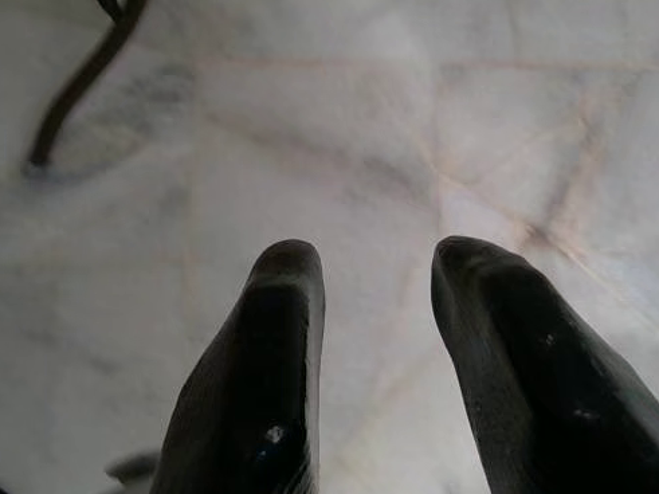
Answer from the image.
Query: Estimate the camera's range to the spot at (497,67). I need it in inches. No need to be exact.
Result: approximately 28 in
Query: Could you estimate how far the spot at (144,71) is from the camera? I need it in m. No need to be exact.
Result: approximately 0.71 m
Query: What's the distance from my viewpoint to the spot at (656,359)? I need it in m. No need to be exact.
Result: approximately 0.69 m
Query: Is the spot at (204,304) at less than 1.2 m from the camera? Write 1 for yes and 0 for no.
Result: 1
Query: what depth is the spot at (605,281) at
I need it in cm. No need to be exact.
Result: approximately 70 cm
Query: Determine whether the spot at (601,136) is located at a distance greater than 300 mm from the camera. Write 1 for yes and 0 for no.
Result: 1
